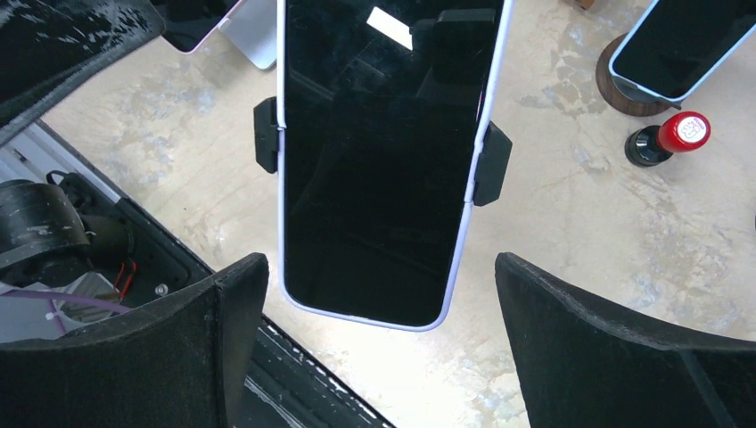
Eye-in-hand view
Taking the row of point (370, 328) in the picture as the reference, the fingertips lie above it.
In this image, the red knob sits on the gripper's right.
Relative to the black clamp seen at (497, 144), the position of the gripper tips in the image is lower.
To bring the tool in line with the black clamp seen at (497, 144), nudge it right.
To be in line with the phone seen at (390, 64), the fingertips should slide 0.3 cm right.
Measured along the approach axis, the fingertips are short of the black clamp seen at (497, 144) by 2.0 cm.
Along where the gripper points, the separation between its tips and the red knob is 18.7 cm.
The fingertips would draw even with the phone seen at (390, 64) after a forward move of 4.3 cm.
